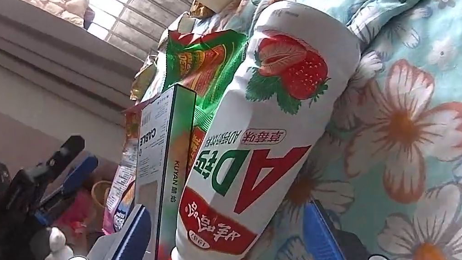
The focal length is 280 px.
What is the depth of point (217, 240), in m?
0.15
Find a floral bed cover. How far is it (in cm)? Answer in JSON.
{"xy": [454, 151], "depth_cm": 9.8}
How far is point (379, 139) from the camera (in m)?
0.14
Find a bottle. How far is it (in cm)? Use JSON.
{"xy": [302, 56], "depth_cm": 13.0}
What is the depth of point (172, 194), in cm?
23.2
